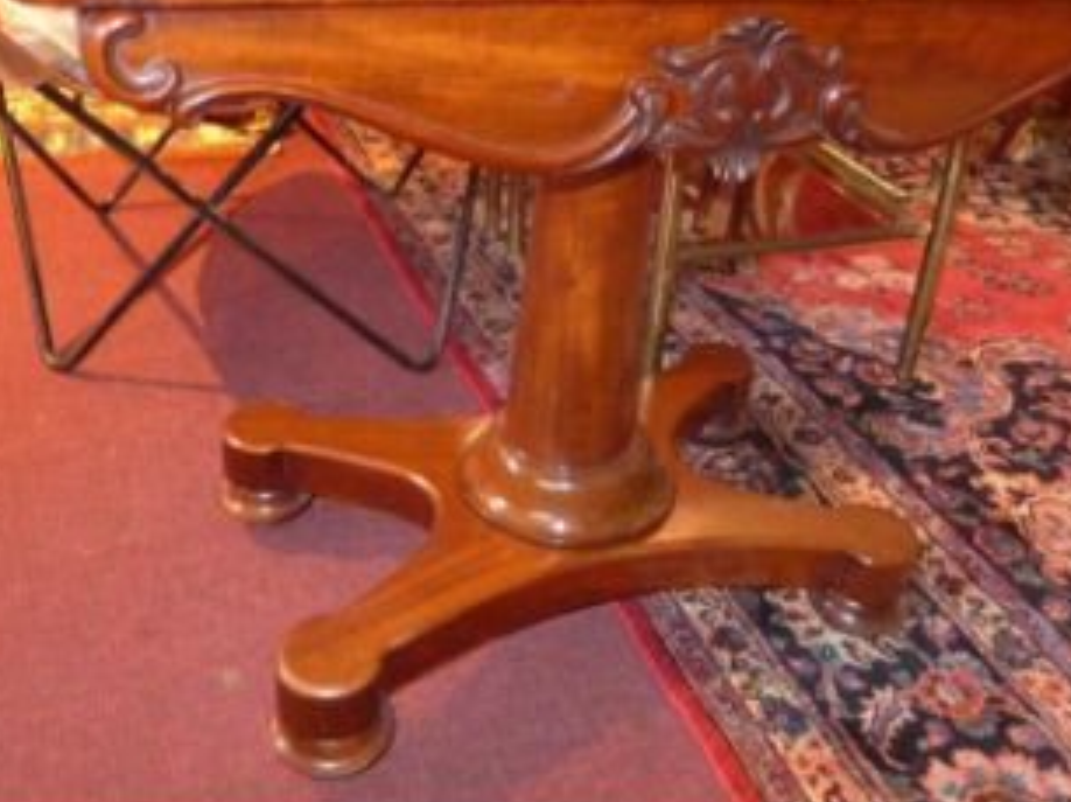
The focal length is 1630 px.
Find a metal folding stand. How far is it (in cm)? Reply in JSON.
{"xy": [187, 232], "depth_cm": 199.1}
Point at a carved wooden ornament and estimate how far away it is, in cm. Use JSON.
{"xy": [747, 96], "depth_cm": 132.7}
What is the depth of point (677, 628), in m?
1.716
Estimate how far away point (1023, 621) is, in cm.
177.8
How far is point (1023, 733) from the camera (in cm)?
161.8
